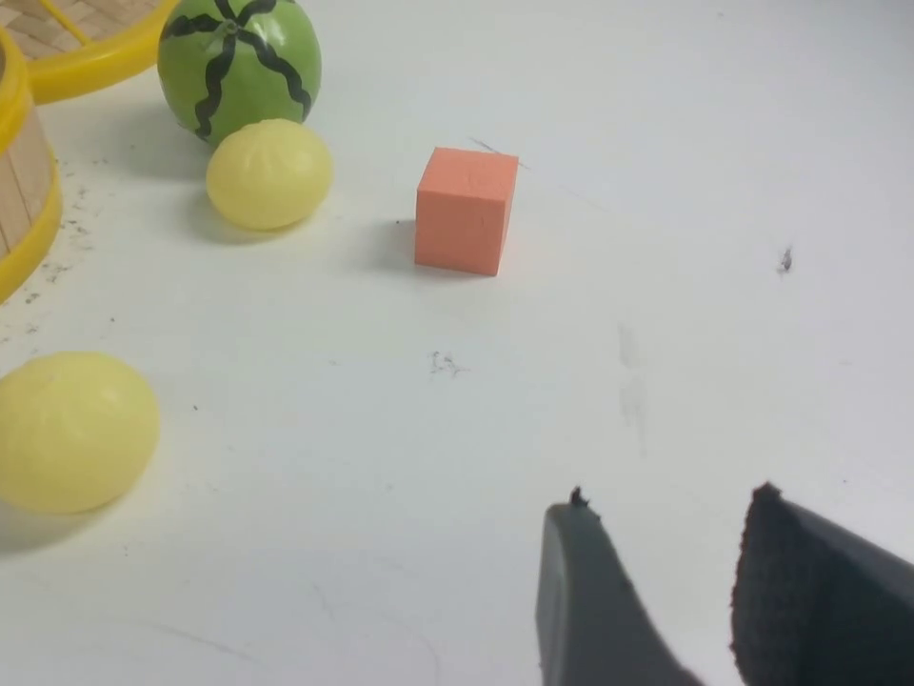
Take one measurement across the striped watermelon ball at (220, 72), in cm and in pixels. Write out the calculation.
True span ≈ 7.2 cm
Endpoints: (158, 72), (320, 72)
Apparent span = 320 - 158 = 162 px
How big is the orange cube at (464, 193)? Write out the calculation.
True span ≈ 4.6 cm
Endpoints: (452, 269), (472, 150)
Apparent span = √((472 - 452)² + (269 - 150)²) = 121 px
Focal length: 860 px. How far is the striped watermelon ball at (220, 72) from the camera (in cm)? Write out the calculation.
Depth = focal length · true span / apparent span = 860 · 7.2 / 162 = 38.2 cm
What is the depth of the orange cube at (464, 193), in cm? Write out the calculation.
Depth = focal length · true span / apparent span = 860 · 4.6 / 121 = 32.7 cm
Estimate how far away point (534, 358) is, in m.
0.308
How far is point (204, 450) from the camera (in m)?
0.285
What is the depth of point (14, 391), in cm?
25.4
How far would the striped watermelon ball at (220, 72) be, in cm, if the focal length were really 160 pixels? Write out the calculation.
Depth = focal length · true span / apparent span = 160 · 7.2 / 162 = 7.1 cm
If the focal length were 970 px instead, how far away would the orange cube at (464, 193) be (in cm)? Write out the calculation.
Depth = focal length · true span / apparent span = 970 · 4.6 / 121 = 36.9 cm
